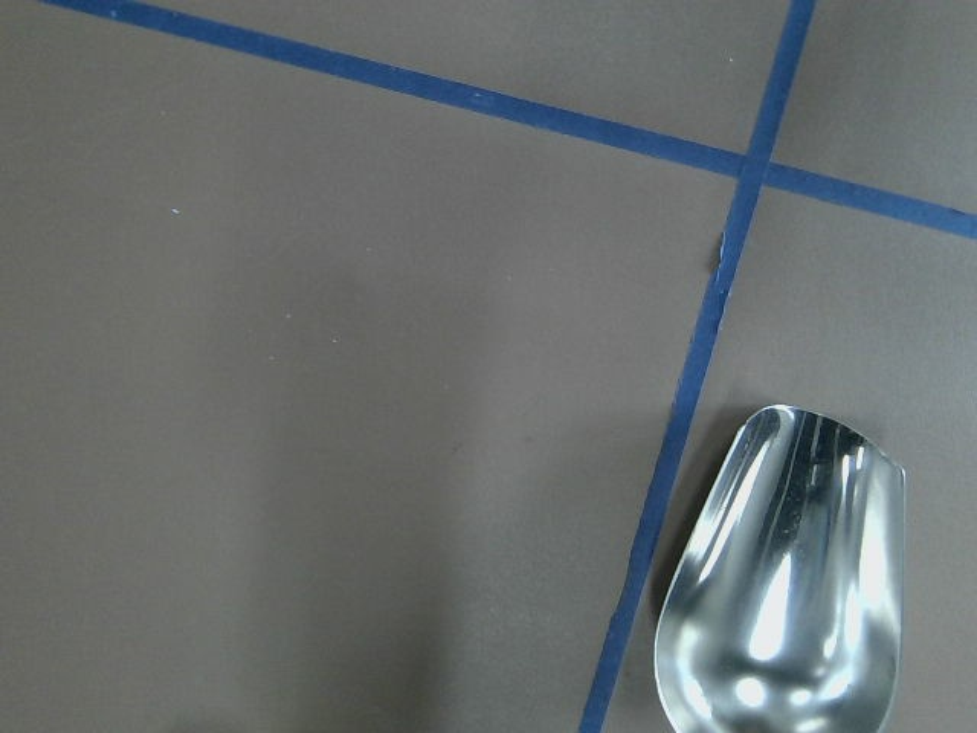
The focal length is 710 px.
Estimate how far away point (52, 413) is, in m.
0.322
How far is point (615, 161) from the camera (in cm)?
30.3
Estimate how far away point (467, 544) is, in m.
0.320
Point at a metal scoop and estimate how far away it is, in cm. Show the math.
Pixel: (779, 640)
Edge pixels: (678, 568), (901, 573)
Size in pixels = √((901 - 678)² + (573 - 568)²) = 223 px
True size ≈ 9.3 cm
Depth = focal length × true size / size in pixels = 710 × 9.3 / 223 = 29.6 cm
